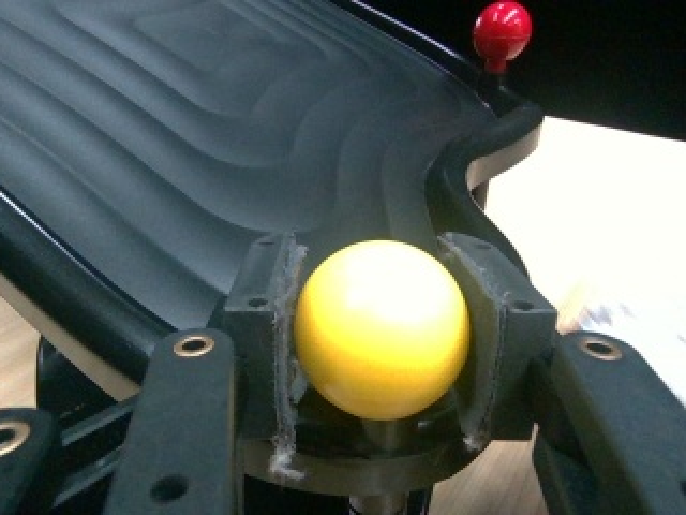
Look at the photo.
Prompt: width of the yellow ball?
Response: 3.2 cm

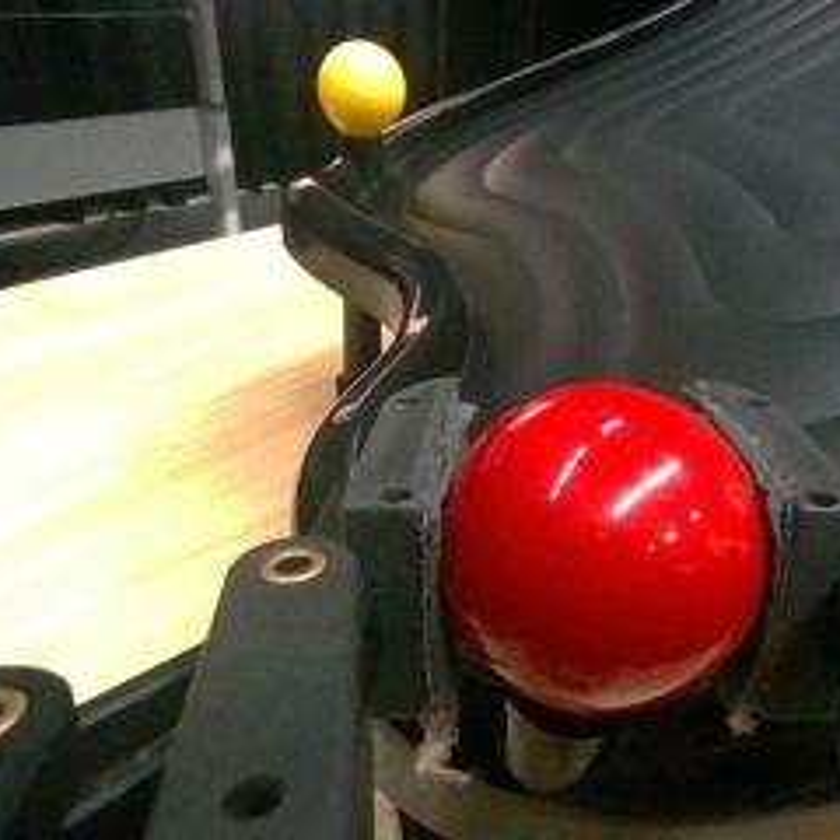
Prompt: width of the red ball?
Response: 3.3 cm

